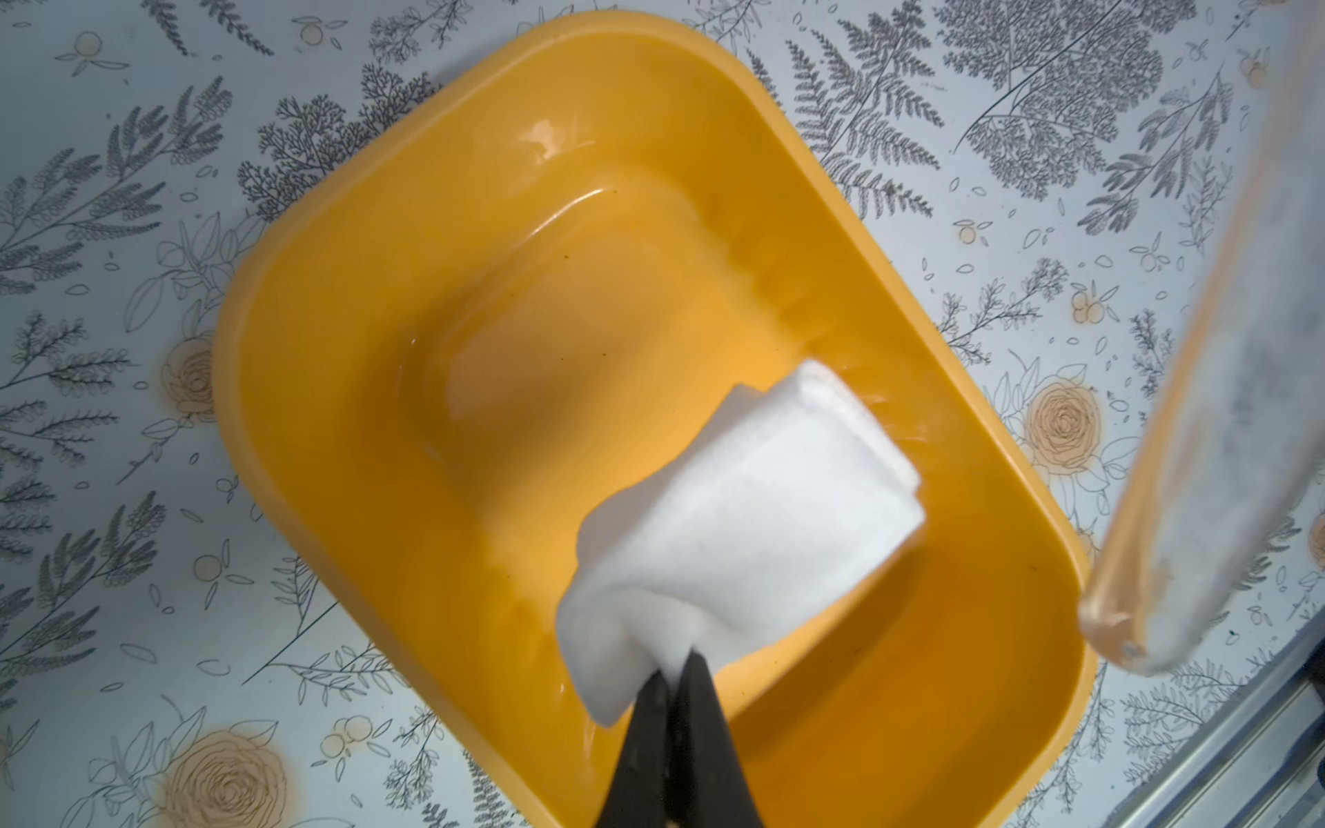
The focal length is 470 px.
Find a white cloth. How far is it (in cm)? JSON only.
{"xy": [775, 475], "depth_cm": 8.0}
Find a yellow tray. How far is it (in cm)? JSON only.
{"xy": [586, 248], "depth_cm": 18.3}
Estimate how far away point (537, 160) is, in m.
0.15
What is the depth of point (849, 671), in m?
0.19
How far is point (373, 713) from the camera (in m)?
0.18
